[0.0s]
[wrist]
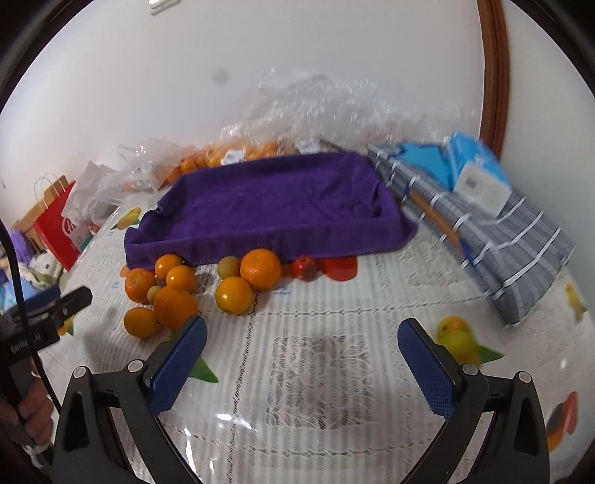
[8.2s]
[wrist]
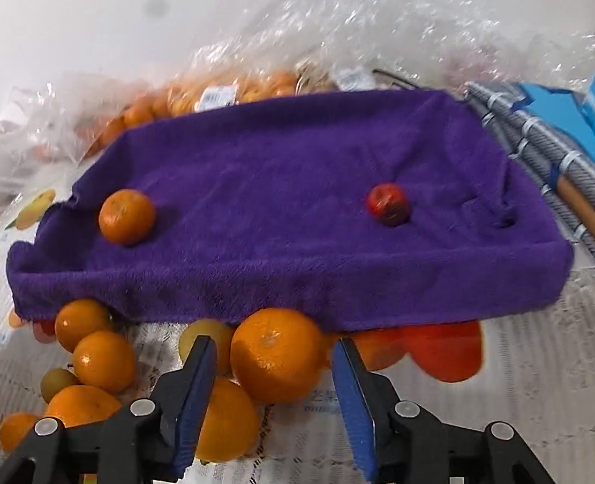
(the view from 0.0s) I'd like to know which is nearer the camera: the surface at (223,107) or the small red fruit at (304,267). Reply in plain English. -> Should be the small red fruit at (304,267).
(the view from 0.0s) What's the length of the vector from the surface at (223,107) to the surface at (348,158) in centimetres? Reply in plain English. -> They're about 34.1 centimetres apart.
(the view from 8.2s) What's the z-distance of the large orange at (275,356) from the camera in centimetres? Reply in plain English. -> 11.8 centimetres from the camera.
